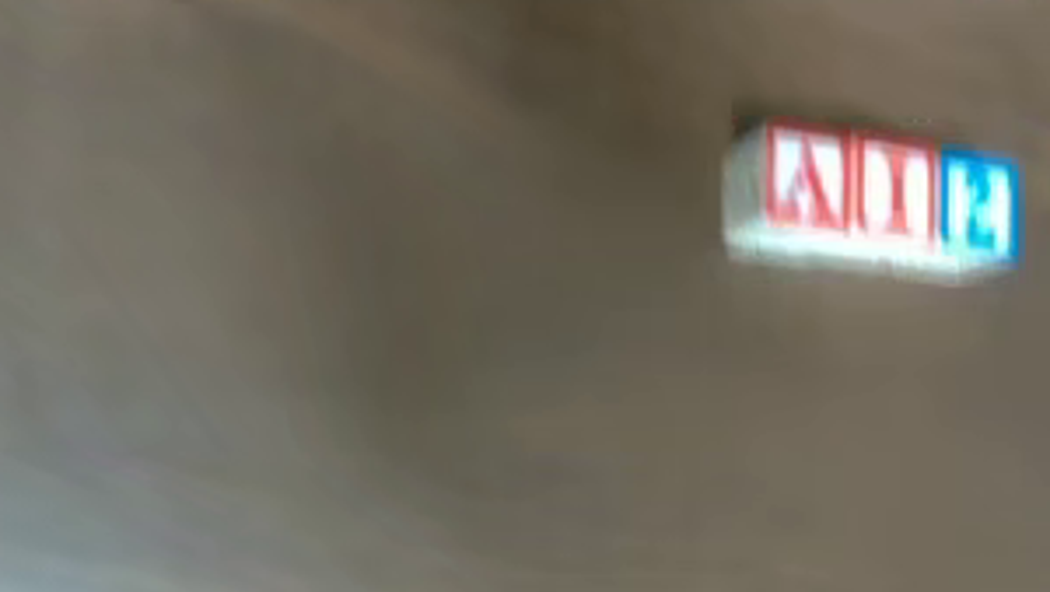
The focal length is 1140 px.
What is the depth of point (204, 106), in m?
0.333
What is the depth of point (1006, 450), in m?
0.393
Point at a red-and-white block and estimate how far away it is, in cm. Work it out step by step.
Pixel: (845, 197)
Endpoints: (727, 183), (1015, 217)
Size in pixels = sqrt((1015 - 727)**2 + (217 - 183)**2) = 290 px
Actual size ~ 9.4 cm
Distance from the camera = focal length * actual size / size in pixels = 1140 * 9.4 / 290 = 37.0 cm
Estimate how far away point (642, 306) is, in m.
0.363
